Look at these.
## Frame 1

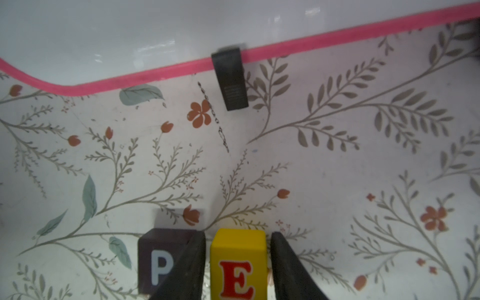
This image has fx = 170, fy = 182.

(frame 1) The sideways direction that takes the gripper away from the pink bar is right.
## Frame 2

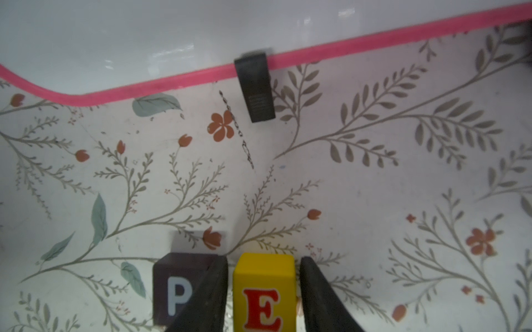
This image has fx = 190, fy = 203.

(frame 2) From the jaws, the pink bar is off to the left as seen in the photo.
